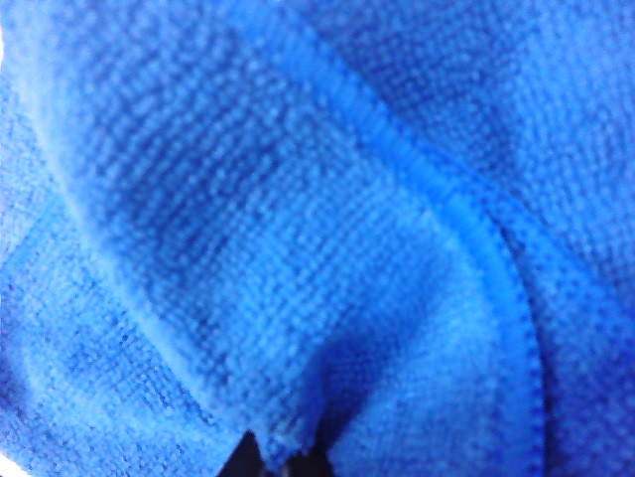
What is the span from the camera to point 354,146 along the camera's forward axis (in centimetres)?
8.1

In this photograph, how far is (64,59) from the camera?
0.239 feet

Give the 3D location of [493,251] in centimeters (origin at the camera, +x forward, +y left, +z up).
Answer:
(7.9, -3.0, -0.3)

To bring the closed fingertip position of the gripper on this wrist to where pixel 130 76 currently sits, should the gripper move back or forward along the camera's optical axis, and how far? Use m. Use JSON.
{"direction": "back", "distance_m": 0.023}

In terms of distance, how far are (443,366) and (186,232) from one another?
0.054 meters

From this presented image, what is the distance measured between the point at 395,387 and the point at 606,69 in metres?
0.066

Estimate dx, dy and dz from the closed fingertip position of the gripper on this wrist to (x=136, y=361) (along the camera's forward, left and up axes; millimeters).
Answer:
(20, 39, 5)

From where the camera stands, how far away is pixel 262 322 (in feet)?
0.286

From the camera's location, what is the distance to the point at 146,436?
0.395ft

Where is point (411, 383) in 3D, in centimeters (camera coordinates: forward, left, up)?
(8.7, -1.7, -2.8)

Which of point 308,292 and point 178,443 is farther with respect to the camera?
point 178,443

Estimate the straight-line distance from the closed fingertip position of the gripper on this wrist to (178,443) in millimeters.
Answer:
40

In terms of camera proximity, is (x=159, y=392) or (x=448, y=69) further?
(x=159, y=392)

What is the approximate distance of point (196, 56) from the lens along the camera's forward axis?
73 mm

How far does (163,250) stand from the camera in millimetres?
85

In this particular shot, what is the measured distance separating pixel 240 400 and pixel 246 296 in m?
0.021

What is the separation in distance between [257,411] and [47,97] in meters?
0.068

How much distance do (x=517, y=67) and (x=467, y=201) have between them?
2.3 centimetres

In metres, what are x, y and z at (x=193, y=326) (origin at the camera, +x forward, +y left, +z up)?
(0.090, 0.026, -0.018)

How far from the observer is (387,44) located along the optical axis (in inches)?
2.99

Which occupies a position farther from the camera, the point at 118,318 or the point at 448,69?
the point at 118,318

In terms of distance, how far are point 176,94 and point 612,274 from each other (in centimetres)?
7.9

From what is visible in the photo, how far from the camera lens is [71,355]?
0.123 meters

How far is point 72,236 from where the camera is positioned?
11.8 centimetres

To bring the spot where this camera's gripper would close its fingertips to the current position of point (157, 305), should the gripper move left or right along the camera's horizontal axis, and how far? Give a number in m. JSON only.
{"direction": "left", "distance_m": 0.023}
